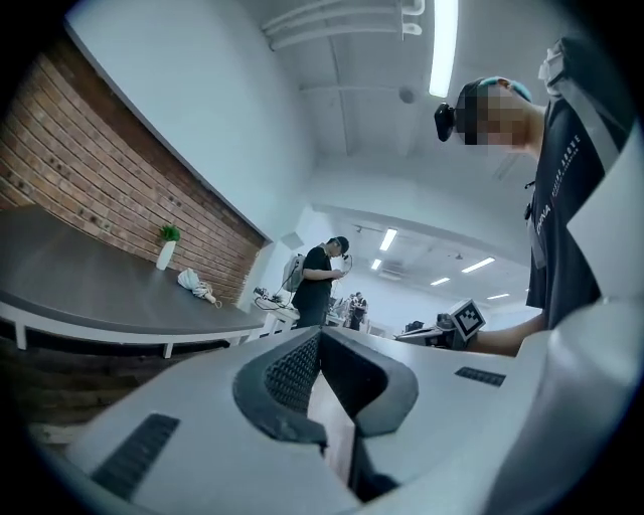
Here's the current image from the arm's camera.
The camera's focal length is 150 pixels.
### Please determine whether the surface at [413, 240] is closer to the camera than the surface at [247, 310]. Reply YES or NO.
NO

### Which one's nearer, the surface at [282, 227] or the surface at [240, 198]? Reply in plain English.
Out of the surface at [282, 227] and the surface at [240, 198], closest to the camera is the surface at [240, 198].

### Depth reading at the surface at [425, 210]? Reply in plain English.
The surface at [425, 210] appears at a camera distance of 1.64 m.

